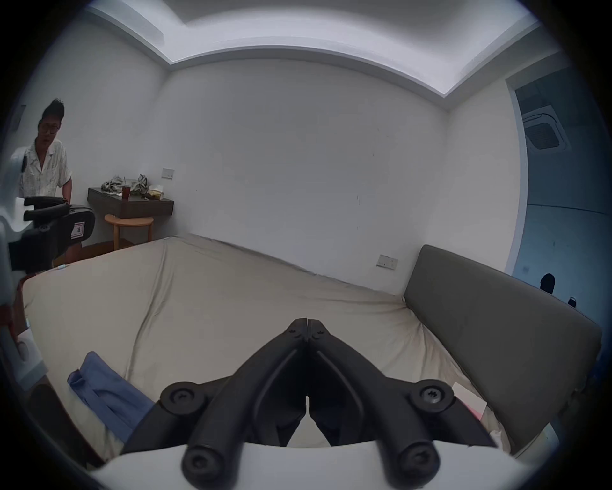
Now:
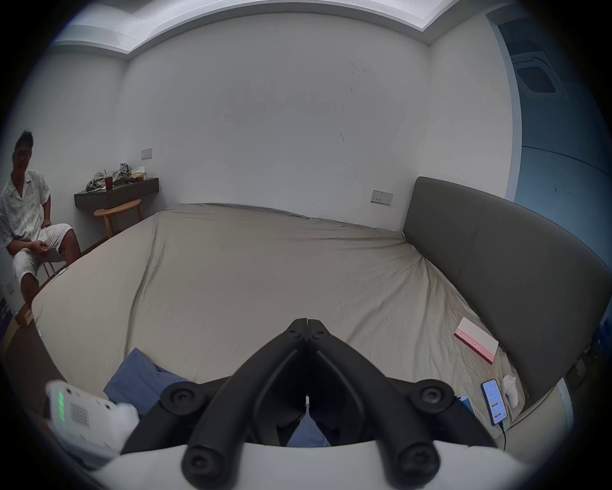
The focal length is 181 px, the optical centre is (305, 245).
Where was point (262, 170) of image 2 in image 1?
[277, 220]
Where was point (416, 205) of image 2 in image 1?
[419, 272]
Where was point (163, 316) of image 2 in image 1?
[168, 356]
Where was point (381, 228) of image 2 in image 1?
[383, 291]
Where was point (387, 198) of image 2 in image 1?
[393, 263]
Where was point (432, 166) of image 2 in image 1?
[438, 235]
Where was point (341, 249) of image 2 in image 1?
[345, 312]
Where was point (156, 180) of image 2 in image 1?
[171, 203]
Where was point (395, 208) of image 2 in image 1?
[399, 274]
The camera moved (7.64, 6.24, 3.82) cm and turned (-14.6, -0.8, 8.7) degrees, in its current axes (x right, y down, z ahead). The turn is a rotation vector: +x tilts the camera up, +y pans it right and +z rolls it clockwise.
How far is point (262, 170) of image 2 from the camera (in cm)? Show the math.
Same point in image 1: (277, 220)
Lens distortion: small
Corrected for the turn = (277, 220) rotated by (14.6, 0.8, -8.7) degrees = (270, 175)
Disparity in x = 270 − 262 = 8 px, too small to triangulate
Depth ≈ 128.3 cm
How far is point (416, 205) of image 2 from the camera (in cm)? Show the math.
Same point in image 1: (419, 272)
Lens distortion: too large to triangulate
Depth ≈ 120.9 cm
